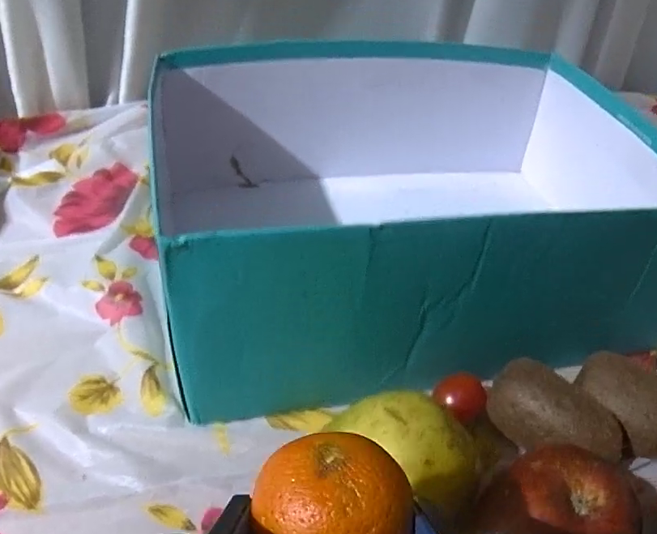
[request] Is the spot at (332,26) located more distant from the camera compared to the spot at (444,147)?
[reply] yes
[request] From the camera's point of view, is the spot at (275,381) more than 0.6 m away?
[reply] no
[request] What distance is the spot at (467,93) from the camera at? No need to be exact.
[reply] approx. 0.43 m
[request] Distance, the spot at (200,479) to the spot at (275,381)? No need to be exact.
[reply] approx. 0.06 m
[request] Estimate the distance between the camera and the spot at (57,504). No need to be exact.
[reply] approx. 0.24 m
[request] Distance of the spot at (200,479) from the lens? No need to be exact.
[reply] approx. 0.25 m
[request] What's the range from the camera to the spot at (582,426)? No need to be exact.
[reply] approx. 0.24 m
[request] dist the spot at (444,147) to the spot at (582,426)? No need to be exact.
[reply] approx. 0.27 m
